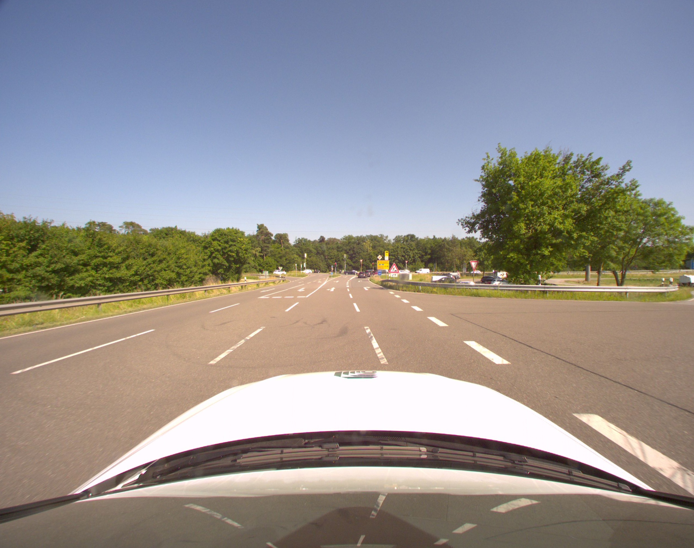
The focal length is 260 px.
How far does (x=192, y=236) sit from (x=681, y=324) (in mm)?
66750

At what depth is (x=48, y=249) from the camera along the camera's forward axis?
637 inches

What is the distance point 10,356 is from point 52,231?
20.7 m

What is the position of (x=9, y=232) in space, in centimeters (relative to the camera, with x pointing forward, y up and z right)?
(1483, 227, -1956)

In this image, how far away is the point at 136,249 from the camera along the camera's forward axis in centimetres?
2443

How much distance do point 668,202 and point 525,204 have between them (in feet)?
67.3

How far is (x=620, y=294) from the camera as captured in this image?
47.0 feet

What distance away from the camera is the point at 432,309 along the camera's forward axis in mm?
10442

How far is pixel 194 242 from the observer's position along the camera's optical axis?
57.2 meters

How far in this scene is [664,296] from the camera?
587 inches

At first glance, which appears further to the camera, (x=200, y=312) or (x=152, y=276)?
(x=152, y=276)

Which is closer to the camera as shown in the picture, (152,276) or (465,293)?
(465,293)

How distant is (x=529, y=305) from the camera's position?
11568mm

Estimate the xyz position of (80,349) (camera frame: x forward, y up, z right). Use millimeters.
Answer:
(5441, -1591, -5683)

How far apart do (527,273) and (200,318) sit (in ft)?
65.0

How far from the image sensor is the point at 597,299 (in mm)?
13807

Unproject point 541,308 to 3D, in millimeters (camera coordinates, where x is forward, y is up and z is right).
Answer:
(10533, -1462, 7689)

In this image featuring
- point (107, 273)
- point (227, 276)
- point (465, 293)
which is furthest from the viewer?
point (227, 276)

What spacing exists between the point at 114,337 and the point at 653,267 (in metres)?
39.9

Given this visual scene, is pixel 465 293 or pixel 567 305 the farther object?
pixel 465 293

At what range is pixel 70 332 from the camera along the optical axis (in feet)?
23.2

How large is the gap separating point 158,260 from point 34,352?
80.7ft

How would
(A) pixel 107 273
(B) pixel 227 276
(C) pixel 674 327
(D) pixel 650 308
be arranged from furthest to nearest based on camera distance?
(B) pixel 227 276, (A) pixel 107 273, (D) pixel 650 308, (C) pixel 674 327
